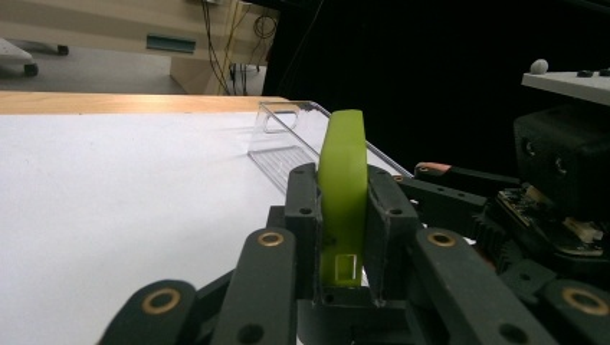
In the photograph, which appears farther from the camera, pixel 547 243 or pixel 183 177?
pixel 183 177

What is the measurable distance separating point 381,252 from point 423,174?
0.115m

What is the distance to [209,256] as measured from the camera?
26.0 centimetres

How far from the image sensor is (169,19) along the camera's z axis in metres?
1.315

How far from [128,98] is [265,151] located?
0.237 m

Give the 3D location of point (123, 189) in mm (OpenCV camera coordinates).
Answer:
(-170, 15, 289)

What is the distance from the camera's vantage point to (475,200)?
5.89 inches

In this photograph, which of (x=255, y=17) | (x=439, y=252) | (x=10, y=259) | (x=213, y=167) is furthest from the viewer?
(x=255, y=17)

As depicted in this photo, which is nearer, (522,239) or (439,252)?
(439,252)

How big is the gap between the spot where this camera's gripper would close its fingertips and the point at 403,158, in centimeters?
120.5

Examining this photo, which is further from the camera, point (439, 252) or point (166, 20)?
point (166, 20)

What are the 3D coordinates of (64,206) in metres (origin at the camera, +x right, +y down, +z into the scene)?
(-0.197, 0.028, 0.253)

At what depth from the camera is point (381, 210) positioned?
79mm

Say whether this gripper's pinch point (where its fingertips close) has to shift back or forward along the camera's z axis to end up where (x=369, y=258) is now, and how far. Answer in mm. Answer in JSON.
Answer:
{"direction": "back", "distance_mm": 27}

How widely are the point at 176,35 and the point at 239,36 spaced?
1.027 ft

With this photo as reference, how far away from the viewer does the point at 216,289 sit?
0.225 feet

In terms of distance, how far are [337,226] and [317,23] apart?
4.686 ft

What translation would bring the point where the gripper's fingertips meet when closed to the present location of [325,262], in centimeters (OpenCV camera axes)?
(-0.4, 1.9, -2.1)

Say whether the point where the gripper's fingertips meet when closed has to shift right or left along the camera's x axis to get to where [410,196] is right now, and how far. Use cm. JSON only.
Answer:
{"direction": "right", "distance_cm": 4.6}

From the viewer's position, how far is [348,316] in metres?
0.076

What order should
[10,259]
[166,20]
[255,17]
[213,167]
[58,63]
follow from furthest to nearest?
[58,63]
[255,17]
[166,20]
[213,167]
[10,259]

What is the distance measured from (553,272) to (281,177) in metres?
0.302

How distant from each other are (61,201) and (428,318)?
29.5 cm

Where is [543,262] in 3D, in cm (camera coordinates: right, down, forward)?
(8.7, 3.3, 11.4)

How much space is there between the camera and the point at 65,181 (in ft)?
0.898

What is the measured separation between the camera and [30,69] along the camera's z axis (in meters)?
1.484

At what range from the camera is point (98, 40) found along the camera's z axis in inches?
48.07
